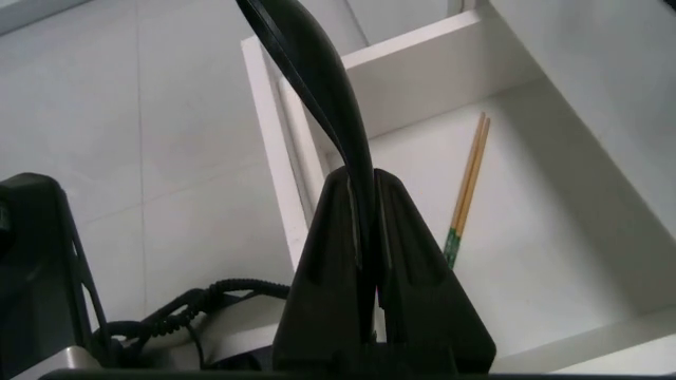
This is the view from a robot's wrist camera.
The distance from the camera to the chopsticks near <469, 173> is 0.425 metres.
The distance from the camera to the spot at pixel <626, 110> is 0.196 metres.
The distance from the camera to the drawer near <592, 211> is 0.379 metres.
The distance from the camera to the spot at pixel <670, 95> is 0.170 metres.
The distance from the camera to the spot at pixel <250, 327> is 0.554 metres.
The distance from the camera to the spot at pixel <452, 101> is 0.430 metres.
